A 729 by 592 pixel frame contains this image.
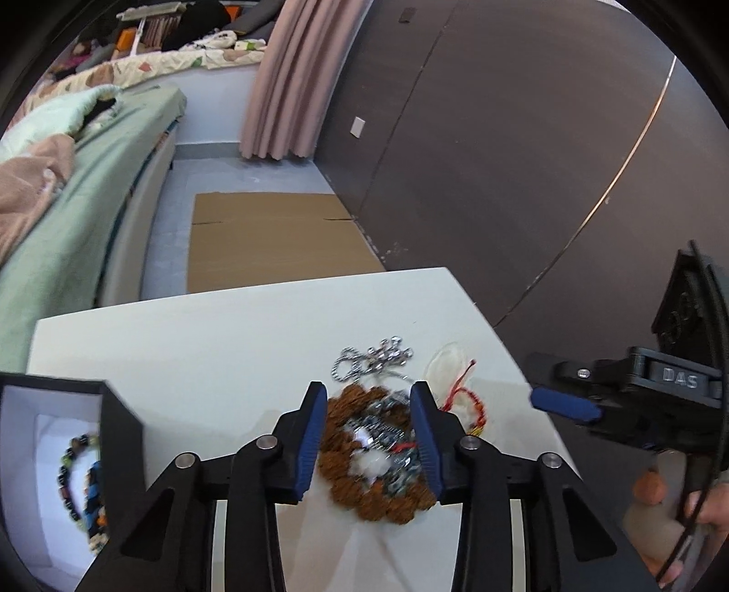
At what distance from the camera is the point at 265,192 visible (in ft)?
3.737

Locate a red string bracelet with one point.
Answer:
[465, 401]

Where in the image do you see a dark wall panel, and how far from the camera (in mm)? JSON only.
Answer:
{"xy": [501, 160], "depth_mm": 562}

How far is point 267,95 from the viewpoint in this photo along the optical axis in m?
0.982

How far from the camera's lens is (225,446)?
0.458 feet

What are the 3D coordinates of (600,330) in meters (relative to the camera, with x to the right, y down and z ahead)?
(0.480, 0.028, 0.425)

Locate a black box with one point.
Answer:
[121, 437]

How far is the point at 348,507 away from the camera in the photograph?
139mm

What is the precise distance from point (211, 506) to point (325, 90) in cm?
162.0

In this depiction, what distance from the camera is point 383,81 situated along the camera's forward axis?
860 millimetres

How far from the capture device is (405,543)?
134 mm

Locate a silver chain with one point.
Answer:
[372, 360]

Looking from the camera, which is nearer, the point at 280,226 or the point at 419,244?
the point at 419,244

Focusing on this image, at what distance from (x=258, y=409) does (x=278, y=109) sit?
58.87 inches

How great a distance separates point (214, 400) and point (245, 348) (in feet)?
0.148

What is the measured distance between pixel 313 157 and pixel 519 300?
1.474 m

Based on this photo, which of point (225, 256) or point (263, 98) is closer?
point (225, 256)

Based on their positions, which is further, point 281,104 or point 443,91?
point 281,104

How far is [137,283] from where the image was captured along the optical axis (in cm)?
51.2

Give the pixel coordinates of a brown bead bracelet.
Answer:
(378, 501)

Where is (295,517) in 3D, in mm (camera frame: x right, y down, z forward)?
(-41, 115, 128)

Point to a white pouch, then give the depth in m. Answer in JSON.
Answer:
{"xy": [444, 362], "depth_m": 0.239}

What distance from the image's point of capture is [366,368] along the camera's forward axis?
211mm
